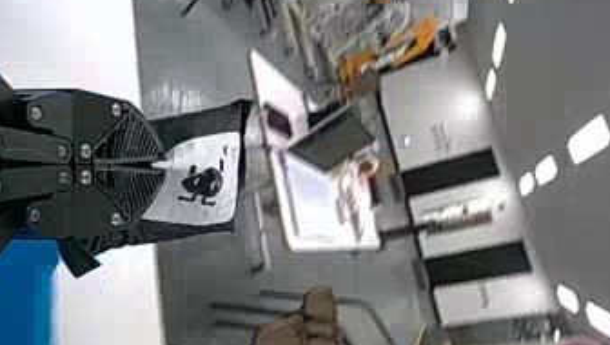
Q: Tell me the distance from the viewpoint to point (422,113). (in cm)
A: Close to 777.5cm.
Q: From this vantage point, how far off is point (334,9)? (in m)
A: Depth: 4.896m.
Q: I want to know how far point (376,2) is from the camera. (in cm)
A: Estimated at 410.7cm.
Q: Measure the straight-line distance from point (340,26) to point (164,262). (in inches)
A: approx 170.7in
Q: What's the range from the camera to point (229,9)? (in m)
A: About 2.947m from the camera.
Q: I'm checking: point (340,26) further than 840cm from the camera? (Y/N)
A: N
